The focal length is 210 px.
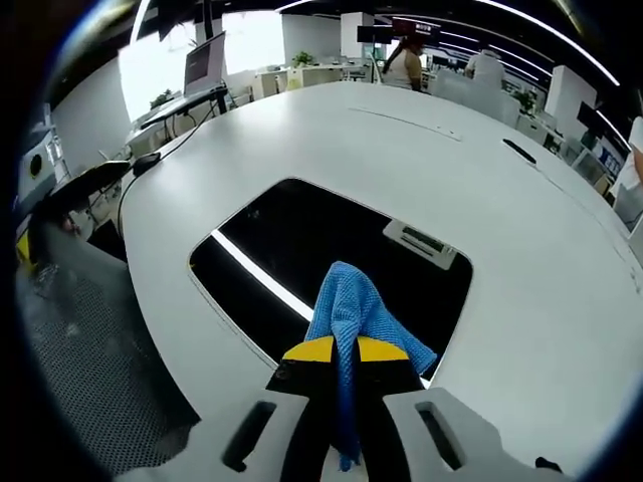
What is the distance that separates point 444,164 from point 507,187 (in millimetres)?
123

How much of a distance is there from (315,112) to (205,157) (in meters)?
0.292

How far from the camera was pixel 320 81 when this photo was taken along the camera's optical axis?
3221 millimetres

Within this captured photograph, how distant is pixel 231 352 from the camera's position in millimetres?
126

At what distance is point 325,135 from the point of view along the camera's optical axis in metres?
0.353

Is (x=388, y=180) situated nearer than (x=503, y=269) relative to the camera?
No

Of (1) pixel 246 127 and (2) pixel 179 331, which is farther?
(1) pixel 246 127

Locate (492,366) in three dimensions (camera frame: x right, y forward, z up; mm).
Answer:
(120, 105, -92)

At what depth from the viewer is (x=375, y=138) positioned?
34.0 centimetres

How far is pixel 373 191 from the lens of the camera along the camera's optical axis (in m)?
0.234

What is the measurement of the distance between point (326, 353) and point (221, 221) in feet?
0.623

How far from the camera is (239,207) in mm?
226

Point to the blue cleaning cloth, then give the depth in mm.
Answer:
(355, 311), 117 mm

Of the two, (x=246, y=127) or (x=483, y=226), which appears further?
(x=246, y=127)

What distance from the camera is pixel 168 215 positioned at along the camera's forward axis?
0.231 meters

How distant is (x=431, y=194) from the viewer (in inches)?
9.08

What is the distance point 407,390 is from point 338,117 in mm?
501

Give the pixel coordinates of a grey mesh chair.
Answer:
(80, 341)

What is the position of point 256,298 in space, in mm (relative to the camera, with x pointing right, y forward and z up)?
(-58, 150, -42)

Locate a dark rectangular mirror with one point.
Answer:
[301, 256]
